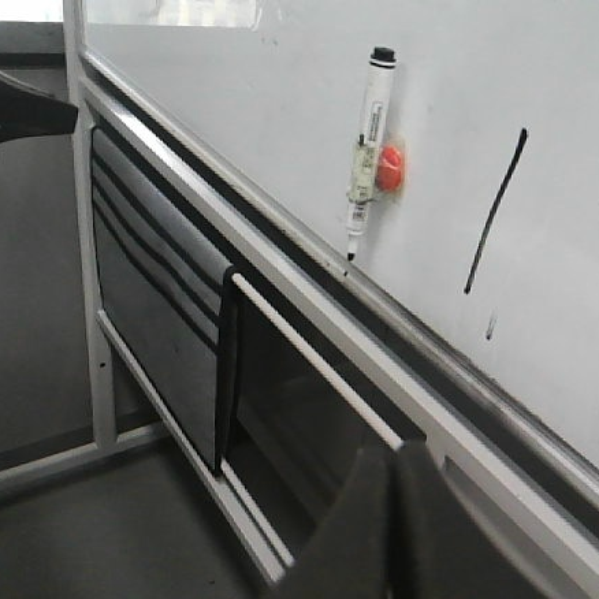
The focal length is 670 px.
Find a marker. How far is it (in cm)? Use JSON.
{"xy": [382, 64], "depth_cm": 37.8}
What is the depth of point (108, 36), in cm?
76.6
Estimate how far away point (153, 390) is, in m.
0.933
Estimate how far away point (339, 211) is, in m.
0.480
